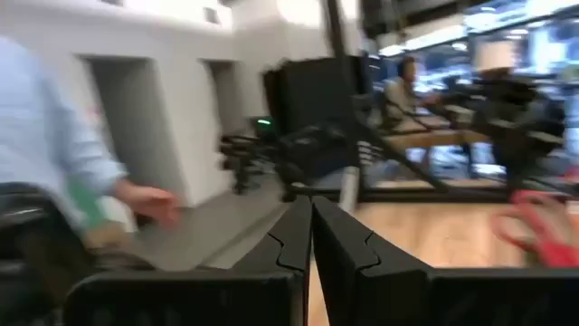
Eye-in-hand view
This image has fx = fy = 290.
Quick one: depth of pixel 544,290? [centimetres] I'd estimate 3.4 centimetres.
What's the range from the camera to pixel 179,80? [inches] 156.5 inches.
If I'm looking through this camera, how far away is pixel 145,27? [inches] Close to 141.8 inches.
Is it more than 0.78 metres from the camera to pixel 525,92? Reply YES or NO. NO
